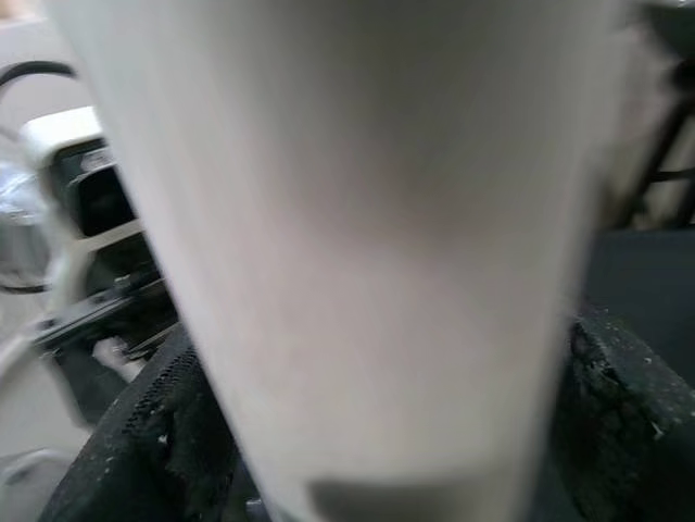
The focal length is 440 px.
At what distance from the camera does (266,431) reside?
0.059 m

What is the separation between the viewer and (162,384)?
0.213 feet

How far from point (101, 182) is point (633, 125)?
1.007 meters

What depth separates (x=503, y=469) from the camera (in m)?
0.062

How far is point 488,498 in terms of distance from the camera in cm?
6.4

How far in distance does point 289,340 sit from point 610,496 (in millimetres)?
54

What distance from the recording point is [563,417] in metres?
0.071

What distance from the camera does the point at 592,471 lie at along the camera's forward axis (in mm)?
67

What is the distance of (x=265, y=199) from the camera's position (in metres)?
0.044

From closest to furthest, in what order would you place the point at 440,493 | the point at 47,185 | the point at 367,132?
the point at 367,132 < the point at 440,493 < the point at 47,185

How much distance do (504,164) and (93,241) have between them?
0.542 ft

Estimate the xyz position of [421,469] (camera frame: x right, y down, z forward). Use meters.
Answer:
(0.010, 0.028, 0.057)

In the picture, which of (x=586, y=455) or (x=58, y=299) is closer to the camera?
(x=586, y=455)

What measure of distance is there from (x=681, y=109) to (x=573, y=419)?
0.928 m

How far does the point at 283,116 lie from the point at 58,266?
17.5cm

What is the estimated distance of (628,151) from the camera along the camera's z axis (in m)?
0.902

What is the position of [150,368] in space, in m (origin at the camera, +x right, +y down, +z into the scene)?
(-0.031, 0.017, 0.068)

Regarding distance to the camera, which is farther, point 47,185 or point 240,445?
point 47,185

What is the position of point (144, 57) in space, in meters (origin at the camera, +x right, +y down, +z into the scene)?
(-0.019, -0.019, 0.041)

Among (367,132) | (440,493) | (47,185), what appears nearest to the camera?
(367,132)

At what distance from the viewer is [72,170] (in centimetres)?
14.9

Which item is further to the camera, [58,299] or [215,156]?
[58,299]
